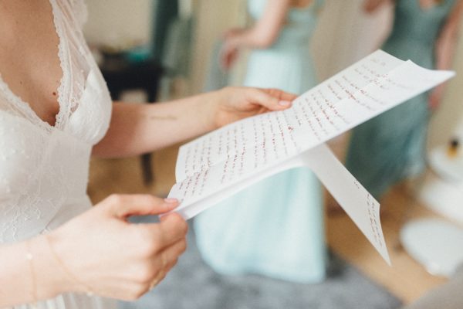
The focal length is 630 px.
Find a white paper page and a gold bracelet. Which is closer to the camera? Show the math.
White paper page: pixel (296, 132), depth ~ 57.6 cm
Gold bracelet: pixel (32, 273), depth ~ 52.0 cm
Compare the depths: 52.0 < 57.6
Closer: gold bracelet
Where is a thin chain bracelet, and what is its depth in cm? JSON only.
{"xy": [67, 269], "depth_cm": 51.7}
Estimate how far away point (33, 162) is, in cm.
59.5
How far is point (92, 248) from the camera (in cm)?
51.1
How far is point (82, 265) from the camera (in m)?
0.514
